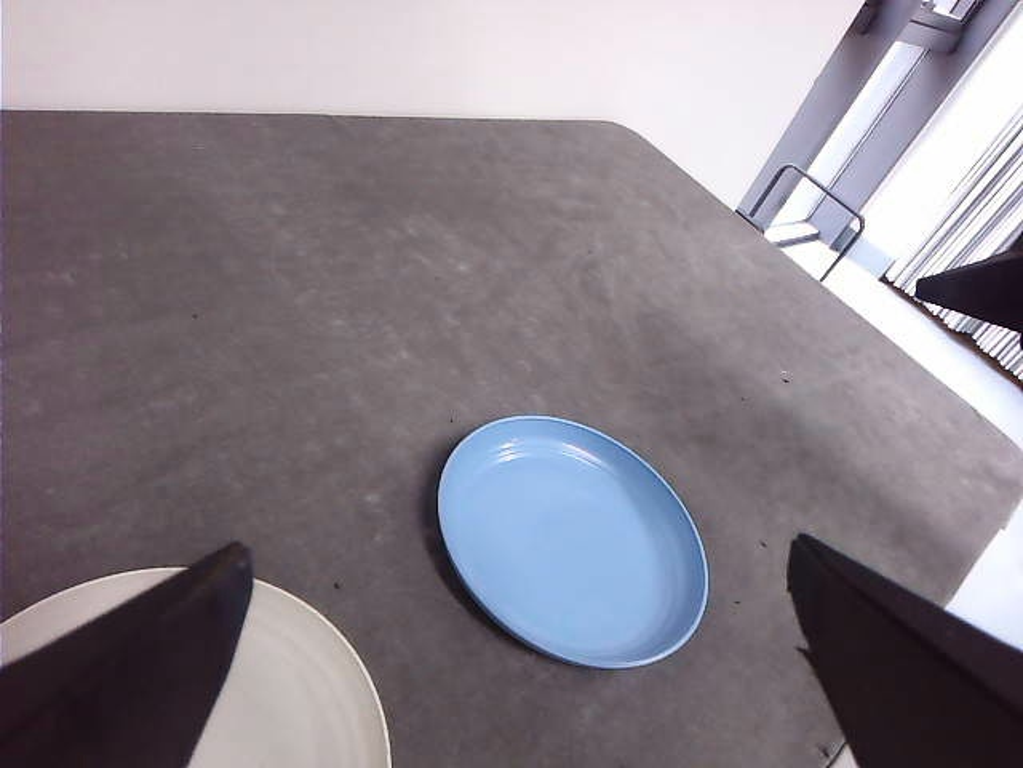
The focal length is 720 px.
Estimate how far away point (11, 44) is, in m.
0.59
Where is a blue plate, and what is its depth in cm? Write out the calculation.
Pixel: (574, 536)
Edges: (465, 436), (677, 649)
Span in the image = sqrt((677 - 465)**2 + (649 - 436)**2) = 301 px
True span ~ 19.7 cm
Distance = focal length * true span / span in the image = 720 * 19.7 / 301 = 47.1 cm
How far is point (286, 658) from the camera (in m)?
0.38
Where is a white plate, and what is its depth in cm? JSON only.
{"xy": [322, 704], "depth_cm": 37.0}
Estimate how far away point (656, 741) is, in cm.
43.3
